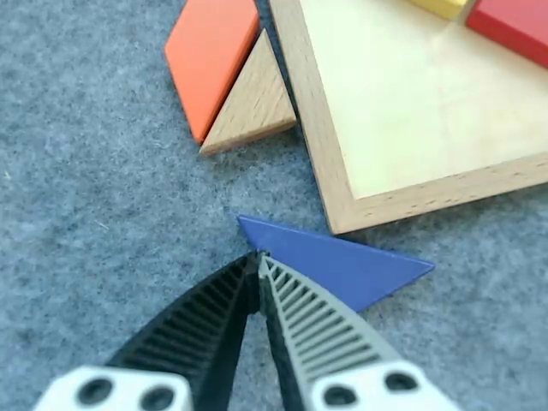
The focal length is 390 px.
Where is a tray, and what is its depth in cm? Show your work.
Location: (318, 128)
Edge pixels: (299, 118), (529, 60)
Size in the image = sqrt((529 - 299)^2 + (118 - 60)^2) = 237 px
Physical size: about 8.0 cm
Depth = focal length * physical size / size in the image = 390 * 8.0 / 237 = 13.2 cm
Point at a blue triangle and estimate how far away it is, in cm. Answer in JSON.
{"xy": [342, 261], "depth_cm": 12.1}
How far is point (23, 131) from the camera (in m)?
0.140
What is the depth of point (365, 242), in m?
0.131
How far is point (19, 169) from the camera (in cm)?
13.9
